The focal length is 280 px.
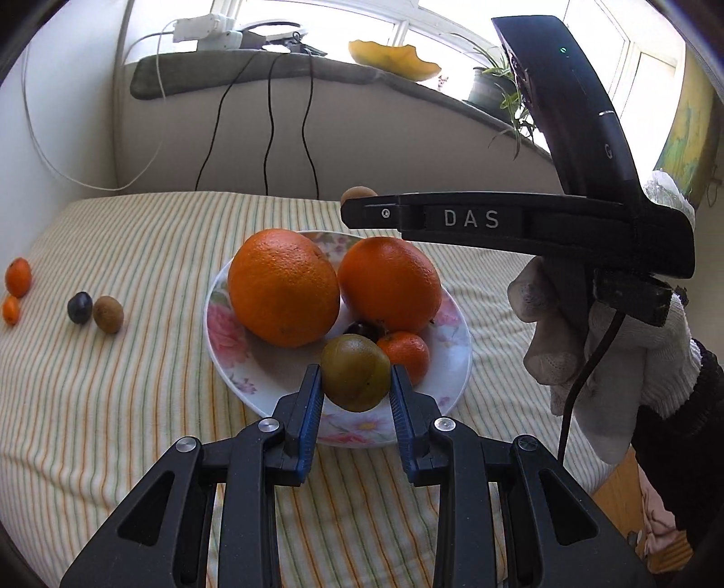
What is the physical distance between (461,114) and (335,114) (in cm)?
24.3

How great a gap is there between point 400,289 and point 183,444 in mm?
143

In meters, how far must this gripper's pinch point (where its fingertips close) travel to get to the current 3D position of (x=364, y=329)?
0.052

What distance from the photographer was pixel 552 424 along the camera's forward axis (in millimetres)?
186

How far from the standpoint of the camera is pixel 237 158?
0.390 metres

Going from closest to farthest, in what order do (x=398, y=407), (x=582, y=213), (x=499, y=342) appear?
(x=582, y=213), (x=398, y=407), (x=499, y=342)

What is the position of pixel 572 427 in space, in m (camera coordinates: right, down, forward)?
(0.208, 0.123, 0.188)

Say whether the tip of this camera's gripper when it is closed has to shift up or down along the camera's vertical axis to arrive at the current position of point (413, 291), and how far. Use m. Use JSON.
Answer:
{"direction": "up", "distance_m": 0.040}

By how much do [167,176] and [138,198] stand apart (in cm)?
15.5

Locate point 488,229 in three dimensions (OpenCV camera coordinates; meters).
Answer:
(0.042, -0.023, 0.081)

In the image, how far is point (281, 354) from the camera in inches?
6.51

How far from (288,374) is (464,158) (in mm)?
541

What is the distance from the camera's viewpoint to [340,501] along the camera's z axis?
0.393 ft

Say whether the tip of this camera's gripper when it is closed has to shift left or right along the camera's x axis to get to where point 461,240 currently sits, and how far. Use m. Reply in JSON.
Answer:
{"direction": "right", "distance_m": 0.036}

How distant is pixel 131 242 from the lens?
0.670 ft

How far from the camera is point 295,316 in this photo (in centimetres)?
13.7

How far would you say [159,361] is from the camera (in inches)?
5.74

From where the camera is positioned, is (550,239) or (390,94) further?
(390,94)

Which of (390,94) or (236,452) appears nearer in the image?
(236,452)

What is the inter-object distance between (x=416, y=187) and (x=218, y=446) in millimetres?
553

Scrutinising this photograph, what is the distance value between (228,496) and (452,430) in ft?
0.212

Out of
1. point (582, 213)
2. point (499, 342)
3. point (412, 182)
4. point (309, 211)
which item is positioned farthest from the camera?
point (412, 182)

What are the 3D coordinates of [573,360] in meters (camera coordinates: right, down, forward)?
(0.101, 0.028, 0.099)

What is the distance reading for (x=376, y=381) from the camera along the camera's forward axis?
4.24 inches

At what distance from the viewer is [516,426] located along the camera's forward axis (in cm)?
17.9

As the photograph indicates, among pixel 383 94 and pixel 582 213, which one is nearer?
pixel 582 213

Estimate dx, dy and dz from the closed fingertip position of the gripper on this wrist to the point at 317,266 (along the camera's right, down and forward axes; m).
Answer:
(-0.021, -0.053, 0.018)
